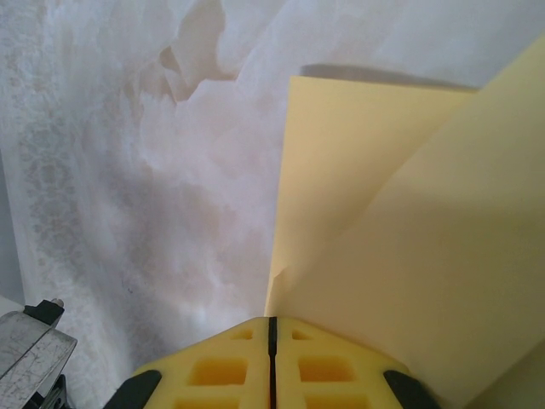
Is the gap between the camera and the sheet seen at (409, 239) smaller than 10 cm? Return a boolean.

True

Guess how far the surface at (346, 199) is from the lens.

7.5 cm

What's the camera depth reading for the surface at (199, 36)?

10.4 cm

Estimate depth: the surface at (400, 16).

6.1 cm

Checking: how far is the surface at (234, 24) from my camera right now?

9.2 cm

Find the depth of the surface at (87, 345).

26.8 cm

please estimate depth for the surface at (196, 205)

12.0 cm

